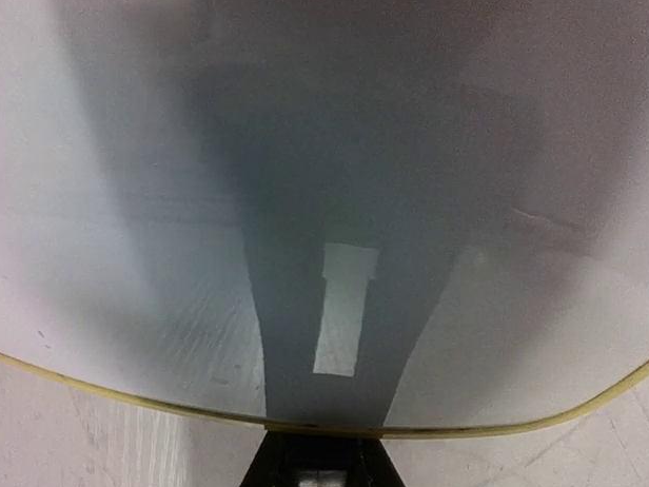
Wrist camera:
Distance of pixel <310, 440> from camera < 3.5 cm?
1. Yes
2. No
2.
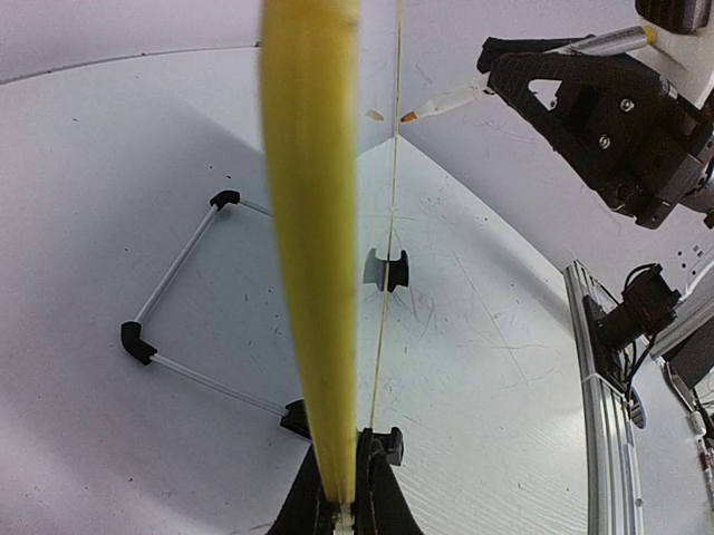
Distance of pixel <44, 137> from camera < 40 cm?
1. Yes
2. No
1.
